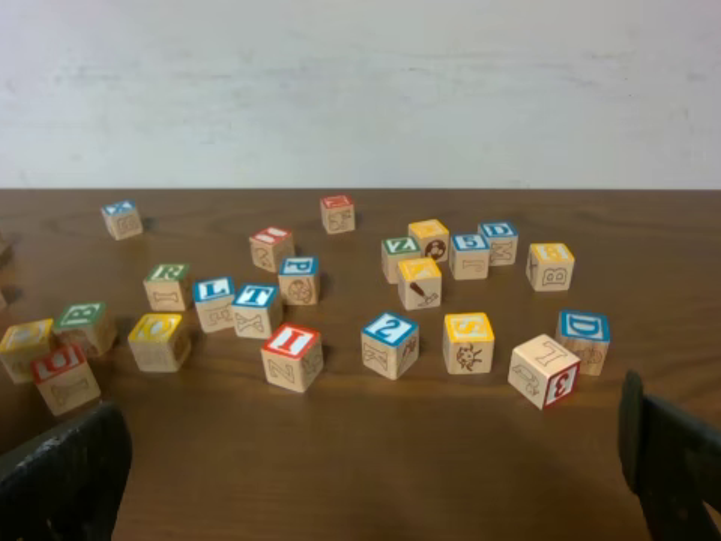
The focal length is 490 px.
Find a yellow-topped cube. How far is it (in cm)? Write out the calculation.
Pixel: (26, 344)
Opposite edges: (25, 323), (25, 382)
Size in pixels = 382 - 323 = 59 px
Physical size ≈ 4.1 cm
Distance = focal length · physical size / size in pixels = 490 · 4.1 / 59 = 34.1 cm
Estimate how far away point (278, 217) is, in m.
0.55
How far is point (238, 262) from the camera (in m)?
0.47
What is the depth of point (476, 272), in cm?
42.5
